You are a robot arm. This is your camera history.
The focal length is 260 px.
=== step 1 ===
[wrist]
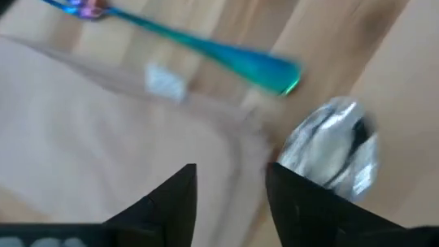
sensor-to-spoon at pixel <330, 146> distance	12.3cm
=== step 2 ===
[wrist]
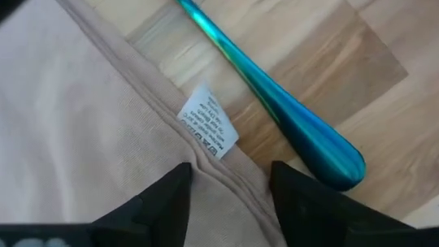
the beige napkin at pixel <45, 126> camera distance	11.7cm
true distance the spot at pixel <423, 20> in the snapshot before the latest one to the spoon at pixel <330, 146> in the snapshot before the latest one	6.7cm
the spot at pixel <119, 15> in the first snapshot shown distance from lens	17.3cm
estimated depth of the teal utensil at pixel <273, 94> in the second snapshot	9.9cm
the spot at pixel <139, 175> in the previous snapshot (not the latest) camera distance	16.9cm
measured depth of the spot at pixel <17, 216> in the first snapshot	21.3cm
